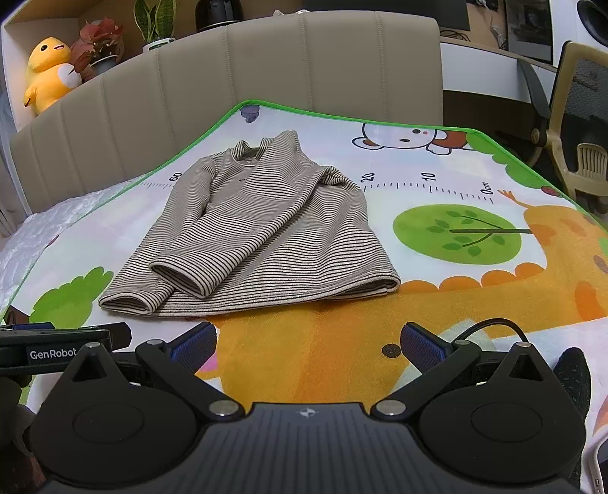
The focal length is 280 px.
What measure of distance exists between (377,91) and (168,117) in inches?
20.79

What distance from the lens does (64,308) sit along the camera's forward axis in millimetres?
282

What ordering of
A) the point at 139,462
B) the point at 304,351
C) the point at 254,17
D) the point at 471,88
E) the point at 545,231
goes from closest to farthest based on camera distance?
1. the point at 139,462
2. the point at 304,351
3. the point at 545,231
4. the point at 471,88
5. the point at 254,17

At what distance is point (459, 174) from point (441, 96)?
34.2 centimetres

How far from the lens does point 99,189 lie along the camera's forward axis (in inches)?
27.28

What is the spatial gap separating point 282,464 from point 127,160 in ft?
2.786

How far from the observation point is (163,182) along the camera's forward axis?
0.540 metres

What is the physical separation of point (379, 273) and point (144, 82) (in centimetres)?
72.6

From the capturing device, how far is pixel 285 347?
227mm

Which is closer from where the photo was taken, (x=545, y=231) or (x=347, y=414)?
(x=347, y=414)

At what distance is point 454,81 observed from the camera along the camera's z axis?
0.642 meters

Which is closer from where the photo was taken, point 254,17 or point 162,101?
point 162,101

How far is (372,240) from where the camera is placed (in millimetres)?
295

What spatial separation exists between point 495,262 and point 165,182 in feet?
1.963

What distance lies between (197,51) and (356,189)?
0.535 m

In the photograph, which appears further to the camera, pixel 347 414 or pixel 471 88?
pixel 471 88

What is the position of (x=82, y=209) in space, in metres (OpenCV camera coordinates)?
(-0.577, -0.127, 0.563)

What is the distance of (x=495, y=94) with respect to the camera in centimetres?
65.2

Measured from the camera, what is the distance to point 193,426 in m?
0.046

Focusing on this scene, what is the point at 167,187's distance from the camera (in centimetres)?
52.5

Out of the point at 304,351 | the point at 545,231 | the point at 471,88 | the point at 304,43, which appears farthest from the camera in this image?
the point at 471,88

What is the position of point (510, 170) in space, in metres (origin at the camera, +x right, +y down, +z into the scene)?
(0.398, -0.171, 0.427)

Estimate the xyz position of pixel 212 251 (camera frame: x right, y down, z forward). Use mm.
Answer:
(-97, -8, 286)
